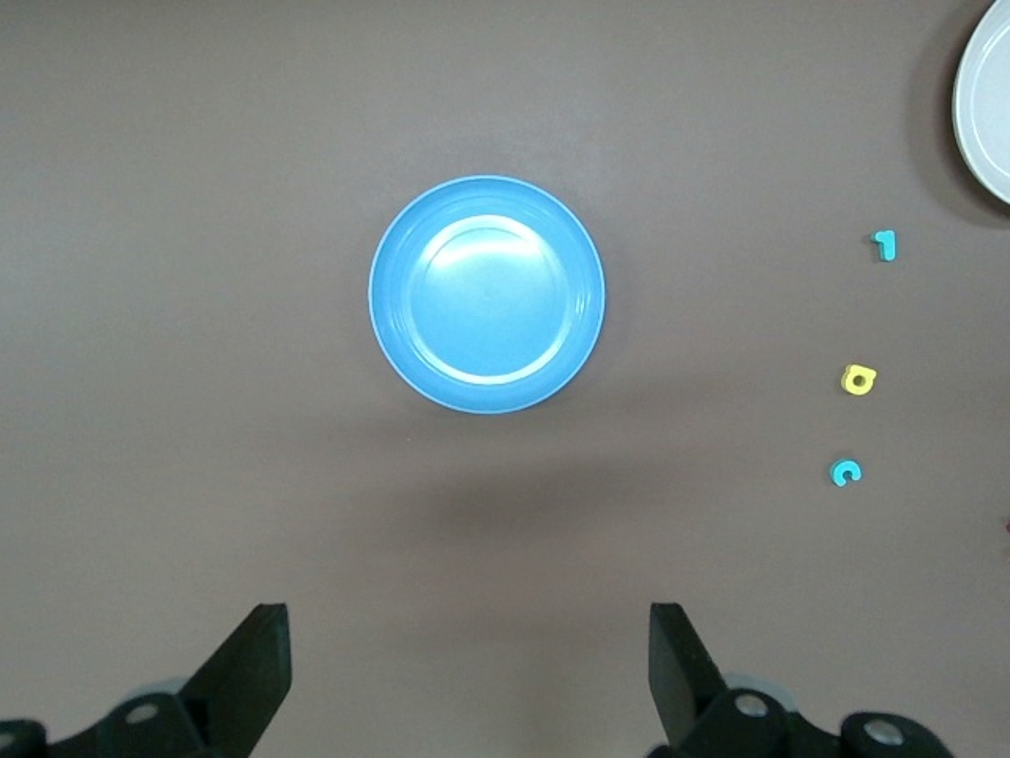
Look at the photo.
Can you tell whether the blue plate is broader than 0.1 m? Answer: Yes.
